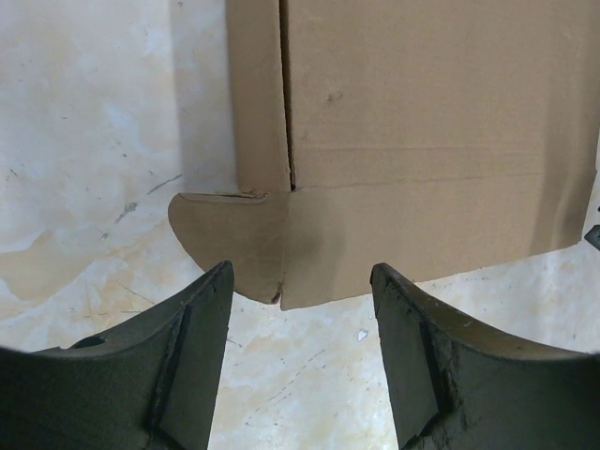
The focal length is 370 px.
Note to self: check how much farther the spot at column 38, row 61 is from the camera than the spot at column 81, row 416. A rough figure will do. Answer in a sentence.
The gap is 10 centimetres.

For this image, determine the depth of the spot at column 47, row 67. A rough figure will do. Answer in a sentence.
The depth is 16 centimetres.

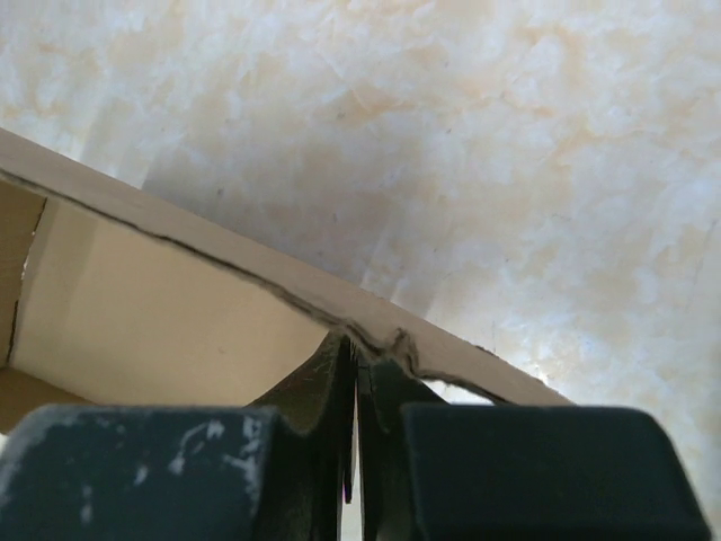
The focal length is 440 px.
For this image, determine the depth of the spot at column 188, row 389. A rough figure will do. Answer in a sentence.
The depth is 32 centimetres.

